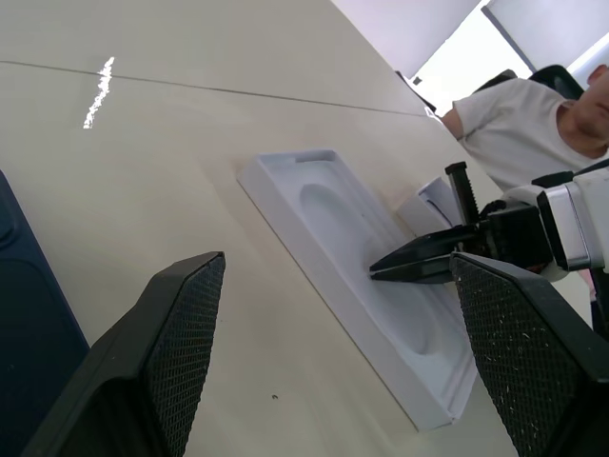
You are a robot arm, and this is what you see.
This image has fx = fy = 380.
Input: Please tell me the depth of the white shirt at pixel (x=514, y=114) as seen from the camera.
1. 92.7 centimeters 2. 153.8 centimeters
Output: 1
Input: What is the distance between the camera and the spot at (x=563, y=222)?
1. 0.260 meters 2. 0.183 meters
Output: 2
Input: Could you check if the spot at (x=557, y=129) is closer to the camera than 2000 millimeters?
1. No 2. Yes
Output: 2
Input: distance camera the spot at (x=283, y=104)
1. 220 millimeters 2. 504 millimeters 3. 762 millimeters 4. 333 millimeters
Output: 4
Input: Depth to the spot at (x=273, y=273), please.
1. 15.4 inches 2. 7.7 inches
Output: 2
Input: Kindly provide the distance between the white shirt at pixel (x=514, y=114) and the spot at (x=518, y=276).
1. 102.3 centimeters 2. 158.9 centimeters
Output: 1
